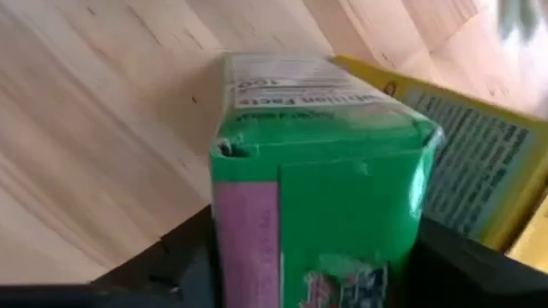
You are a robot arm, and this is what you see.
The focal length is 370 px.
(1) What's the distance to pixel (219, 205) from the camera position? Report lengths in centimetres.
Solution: 6.7 centimetres
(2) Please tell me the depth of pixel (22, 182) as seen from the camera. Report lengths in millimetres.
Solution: 169 millimetres
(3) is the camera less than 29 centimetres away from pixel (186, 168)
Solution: yep
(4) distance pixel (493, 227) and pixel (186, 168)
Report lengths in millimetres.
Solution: 140 millimetres
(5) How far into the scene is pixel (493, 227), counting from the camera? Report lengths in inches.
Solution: 3.7 inches
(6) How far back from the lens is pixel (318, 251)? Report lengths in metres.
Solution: 0.071 metres
